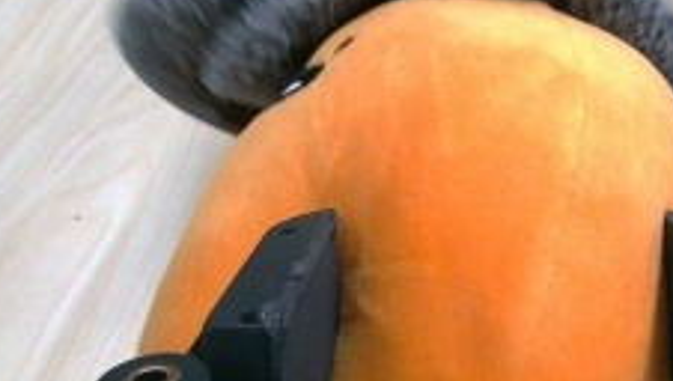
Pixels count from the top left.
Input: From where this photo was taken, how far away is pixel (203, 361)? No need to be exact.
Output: Approximately 7 cm.
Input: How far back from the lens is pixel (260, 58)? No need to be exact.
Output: Approximately 14 cm.
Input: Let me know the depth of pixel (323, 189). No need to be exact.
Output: Approximately 10 cm.
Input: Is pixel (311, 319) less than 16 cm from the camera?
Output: Yes.
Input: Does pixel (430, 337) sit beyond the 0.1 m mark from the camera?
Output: No.
